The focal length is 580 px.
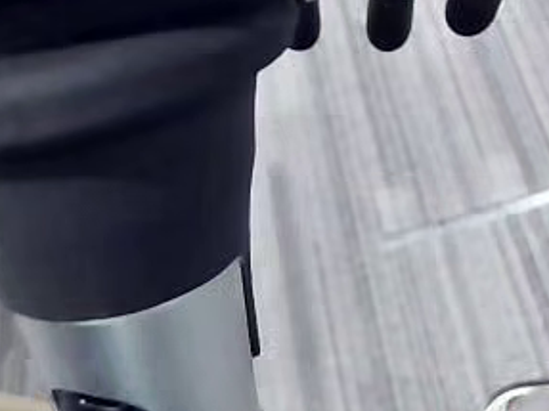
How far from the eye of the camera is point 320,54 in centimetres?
70.0

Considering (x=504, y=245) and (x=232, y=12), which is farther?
(x=504, y=245)

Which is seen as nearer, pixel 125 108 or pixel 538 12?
pixel 125 108

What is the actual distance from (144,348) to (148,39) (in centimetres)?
3.4

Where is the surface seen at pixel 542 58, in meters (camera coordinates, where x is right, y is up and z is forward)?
(0.275, 0.152, 0.579)

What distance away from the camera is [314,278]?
0.592 meters

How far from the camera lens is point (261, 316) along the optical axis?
601 mm

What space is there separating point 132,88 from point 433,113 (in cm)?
59.0

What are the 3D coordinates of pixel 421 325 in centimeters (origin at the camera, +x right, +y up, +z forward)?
(13.3, -10.8, 52.8)

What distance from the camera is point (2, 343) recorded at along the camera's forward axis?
72.3cm

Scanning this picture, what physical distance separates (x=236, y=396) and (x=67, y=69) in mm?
47

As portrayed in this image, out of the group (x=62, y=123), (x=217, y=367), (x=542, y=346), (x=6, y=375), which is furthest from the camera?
(x=6, y=375)

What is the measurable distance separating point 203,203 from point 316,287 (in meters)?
0.534

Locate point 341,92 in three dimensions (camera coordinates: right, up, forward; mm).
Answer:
(78, 132, 666)

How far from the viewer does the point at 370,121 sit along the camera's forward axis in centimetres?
63.5

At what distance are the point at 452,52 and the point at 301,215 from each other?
24.5 cm

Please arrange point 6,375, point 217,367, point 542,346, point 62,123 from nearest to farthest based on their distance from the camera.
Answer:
point 62,123 → point 217,367 → point 542,346 → point 6,375

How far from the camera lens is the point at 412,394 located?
510mm

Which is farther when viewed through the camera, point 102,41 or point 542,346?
point 542,346

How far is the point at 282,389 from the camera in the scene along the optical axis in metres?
0.563

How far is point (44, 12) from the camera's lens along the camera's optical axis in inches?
1.92

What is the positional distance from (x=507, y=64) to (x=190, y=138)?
60.8 centimetres

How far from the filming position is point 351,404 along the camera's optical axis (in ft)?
1.738
